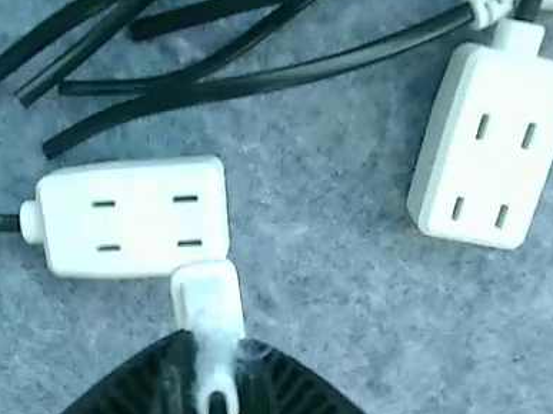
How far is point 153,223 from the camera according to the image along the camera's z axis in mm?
170

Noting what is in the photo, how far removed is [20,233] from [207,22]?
83mm

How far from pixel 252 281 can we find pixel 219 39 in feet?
0.23

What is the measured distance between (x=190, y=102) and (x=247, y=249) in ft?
0.15

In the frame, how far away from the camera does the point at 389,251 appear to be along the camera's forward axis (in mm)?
193

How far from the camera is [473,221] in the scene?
17.3cm

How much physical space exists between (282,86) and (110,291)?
0.08 m

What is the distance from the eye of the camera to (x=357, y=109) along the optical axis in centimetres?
18.5

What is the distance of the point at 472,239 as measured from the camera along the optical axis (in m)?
0.17

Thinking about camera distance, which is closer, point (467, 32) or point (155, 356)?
point (155, 356)

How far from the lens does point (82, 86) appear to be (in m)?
0.18

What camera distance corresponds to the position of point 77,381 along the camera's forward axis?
7.86 inches

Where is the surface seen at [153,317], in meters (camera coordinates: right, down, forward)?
(-0.038, 0.034, 0.196)

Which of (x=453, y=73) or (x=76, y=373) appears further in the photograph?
(x=76, y=373)

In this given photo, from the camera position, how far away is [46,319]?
0.20 metres

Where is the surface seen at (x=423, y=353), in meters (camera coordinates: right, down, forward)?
(0.046, 0.045, 0.199)

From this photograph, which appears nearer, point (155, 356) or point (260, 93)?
point (155, 356)

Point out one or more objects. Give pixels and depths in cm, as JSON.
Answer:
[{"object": "white two-prong plug", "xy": [205, 307], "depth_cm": 13.6}, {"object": "white outlet block", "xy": [133, 217], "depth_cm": 17.0}]
